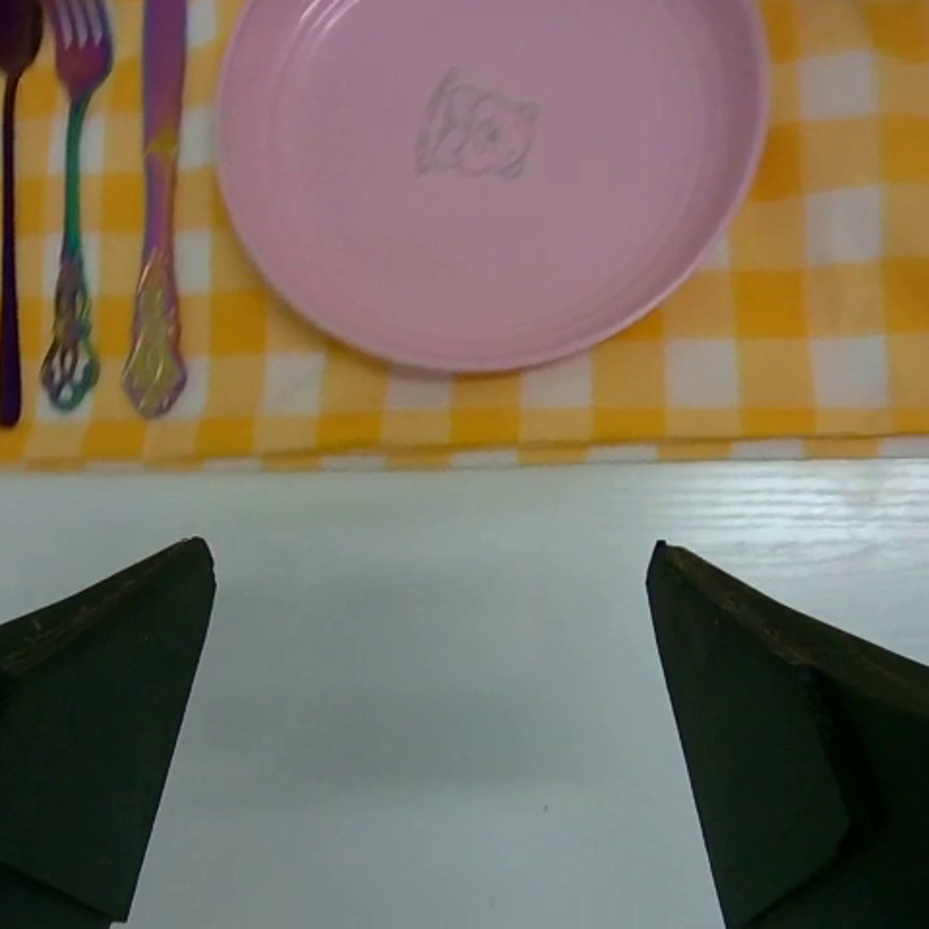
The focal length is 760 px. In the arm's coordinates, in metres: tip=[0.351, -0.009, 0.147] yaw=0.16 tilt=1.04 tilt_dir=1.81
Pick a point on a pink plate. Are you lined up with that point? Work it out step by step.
Pink plate: pixel (475, 184)
Where the gripper would land if it went straight down: (494, 574)
Offset right in the picture ~ -0.003 m
Offset up in the picture ~ 0.147 m
Picture right, in the arm's axes = (cos(yaw), sin(yaw)) = (cos(0.16), sin(0.16)) = (0.987, 0.159)
Picture up, in the arm's axes = (-sin(yaw), cos(yaw)) = (-0.159, 0.987)
Move = offset right * picture right + offset up * picture up = -0.003 * (0.987, 0.159) + 0.147 * (-0.159, 0.987) = (-0.026, 0.145) m
Goal = tip + move = (0.351, -0.009) + (-0.026, 0.145) = (0.325, 0.136) m
Length of the move = sqrt((-0.026)**2 + 0.145**2) = 0.147 m
Lined up (within 0.02 m)? 0.147 >= 0.02, so no
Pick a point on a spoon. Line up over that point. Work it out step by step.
Spoon: pixel (14, 53)
Where the gripper would land if it went straight down: (494, 574)
Offset right in the picture ~ -0.201 m
Offset up in the picture ~ 0.224 m
Picture right, in the arm's axes = (cos(yaw), sin(yaw)) = (cos(0.16), sin(0.16)) = (0.987, 0.159)
Picture up, in the arm's axes = (-sin(yaw), cos(yaw)) = (-0.159, 0.987)
Move = offset right * picture right + offset up * picture up = -0.201 * (0.987, 0.159) + 0.224 * (-0.159, 0.987) = (-0.234, 0.189) m
Goal = tip + move = (0.351, -0.009) + (-0.234, 0.189) = (0.117, 0.180) m
Length of the move = sqrt((-0.234)**2 + 0.189**2) = 0.301 m
Lined up before moving (within 0.02 m)? 0.301 >= 0.02, so no
